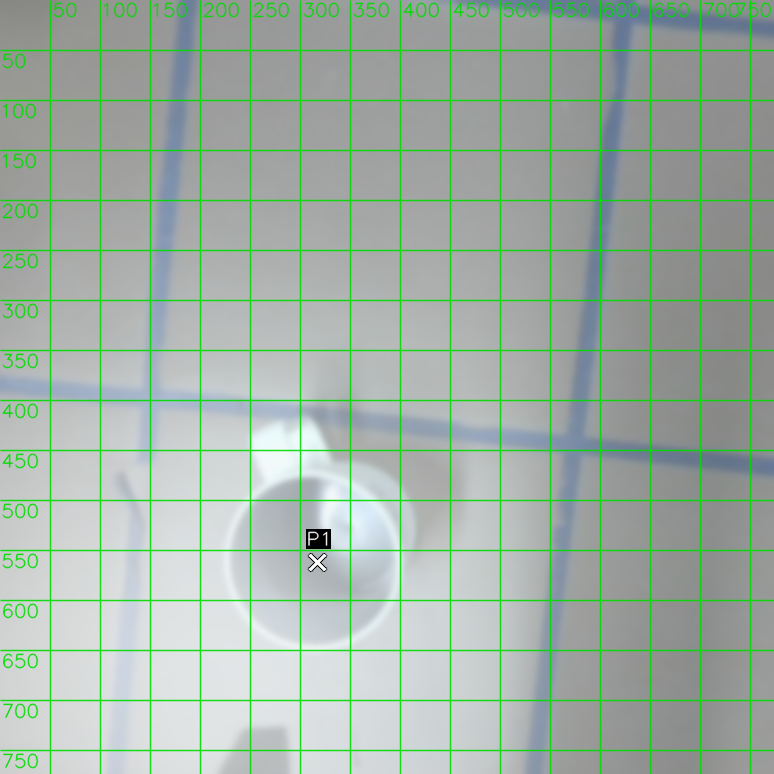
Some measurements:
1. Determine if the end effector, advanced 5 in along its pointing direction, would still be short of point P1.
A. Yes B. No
A
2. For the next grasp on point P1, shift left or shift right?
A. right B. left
B
